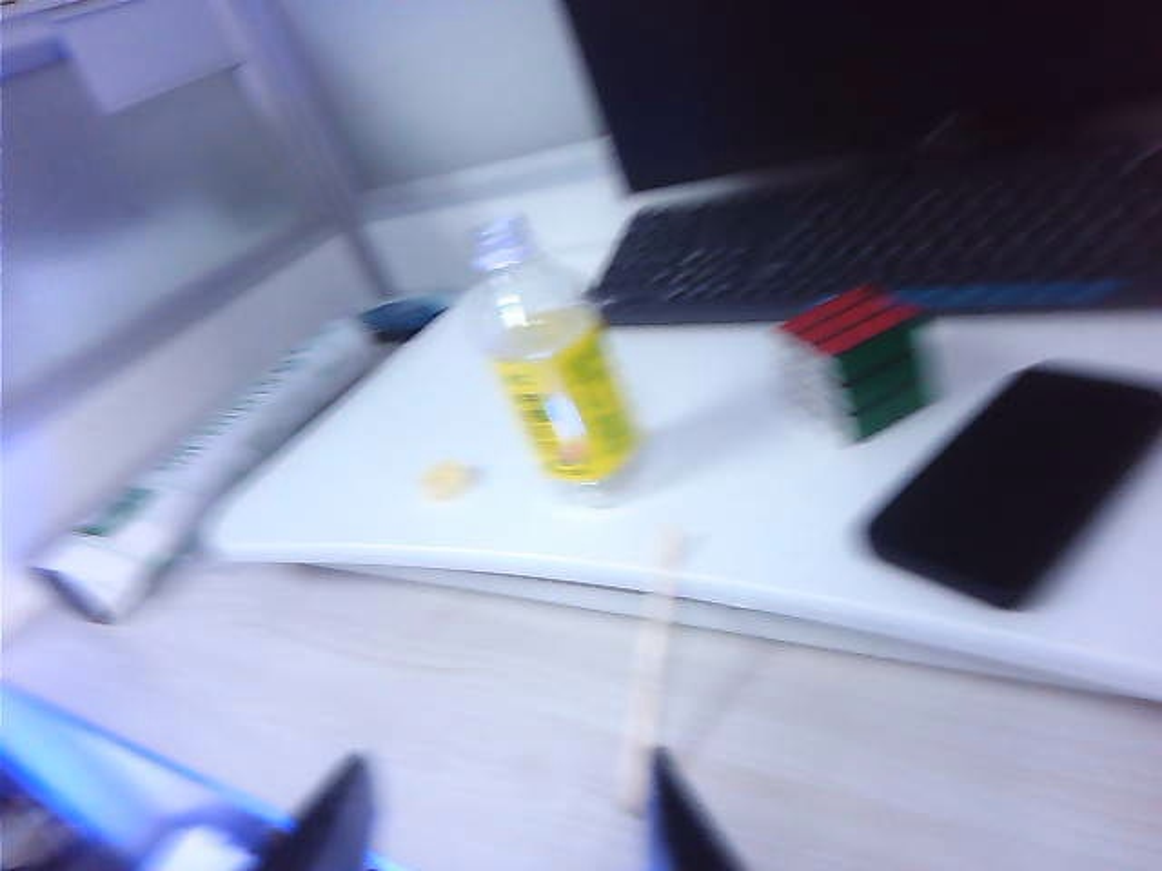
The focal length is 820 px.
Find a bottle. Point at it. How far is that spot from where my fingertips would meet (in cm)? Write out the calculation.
Where the fingertips would meet: pixel (514, 754), depth ≈ 9.6 cm
Bottle: pixel (541, 334), depth ≈ 43.7 cm
Ahead = object depth − fingertip depth = 43.7 − 9.6 = 34.1 cm
Right of the fingertips ≈ -1.7 cm
Down from the fingertips ≈ -8.9 cm
Distance = √(ahead² + right² + down²) = √(34.1² + (-1.7)² + (-8.9)²) = 35.3 cm
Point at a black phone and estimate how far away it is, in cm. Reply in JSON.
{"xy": [994, 508], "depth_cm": 37.0}
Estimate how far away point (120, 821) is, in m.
0.500
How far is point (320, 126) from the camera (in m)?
0.992
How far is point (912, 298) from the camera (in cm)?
53.4
